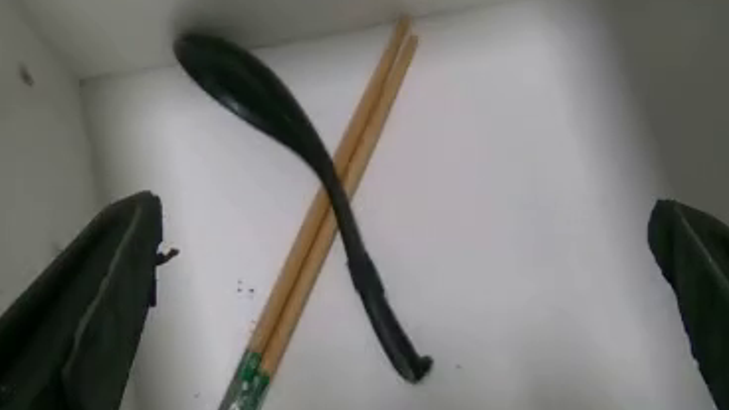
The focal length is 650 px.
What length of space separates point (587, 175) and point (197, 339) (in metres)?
0.183

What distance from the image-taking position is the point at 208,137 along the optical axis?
29.0cm

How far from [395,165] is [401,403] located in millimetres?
103

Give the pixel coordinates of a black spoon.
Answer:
[306, 155]

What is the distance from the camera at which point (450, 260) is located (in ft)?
0.928

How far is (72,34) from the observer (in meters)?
0.258

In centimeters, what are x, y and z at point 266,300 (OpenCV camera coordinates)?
(-4.2, 4.0, 27.4)

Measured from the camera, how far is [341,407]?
0.863 ft

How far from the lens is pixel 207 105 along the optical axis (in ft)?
0.963

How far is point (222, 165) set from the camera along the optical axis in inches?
11.33

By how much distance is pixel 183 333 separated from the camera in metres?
0.270

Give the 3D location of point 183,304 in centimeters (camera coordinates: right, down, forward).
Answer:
(-7.7, 4.2, 27.2)

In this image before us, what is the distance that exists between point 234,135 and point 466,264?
118 millimetres

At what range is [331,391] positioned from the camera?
0.265 m

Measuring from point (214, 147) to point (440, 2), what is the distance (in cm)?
11.9
